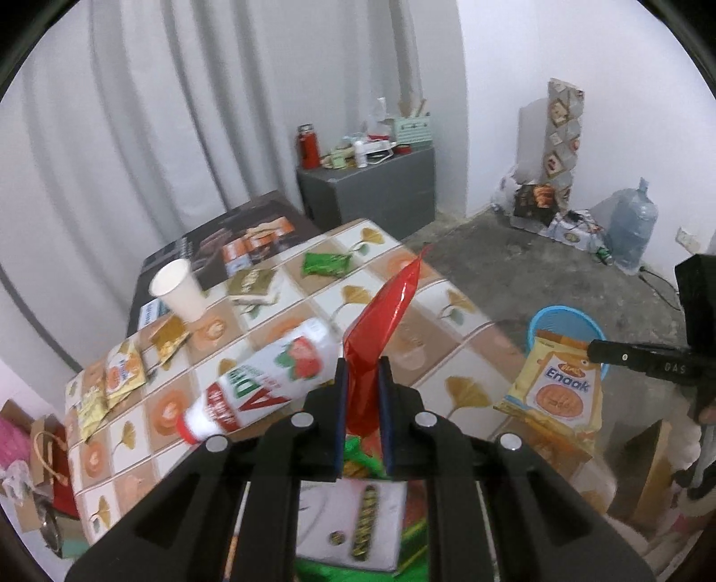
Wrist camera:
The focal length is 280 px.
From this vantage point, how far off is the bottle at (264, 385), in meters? Roughly 0.229 meters from the viewpoint.
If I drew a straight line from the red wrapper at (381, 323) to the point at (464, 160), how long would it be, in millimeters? Straight line: 1291 millimeters.
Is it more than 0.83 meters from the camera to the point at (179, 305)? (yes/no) no
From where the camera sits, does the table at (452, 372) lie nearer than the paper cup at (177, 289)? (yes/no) yes
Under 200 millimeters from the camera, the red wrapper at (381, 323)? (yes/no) yes
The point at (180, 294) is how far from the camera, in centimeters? The point at (180, 294) sits about 33.4 centimeters away.
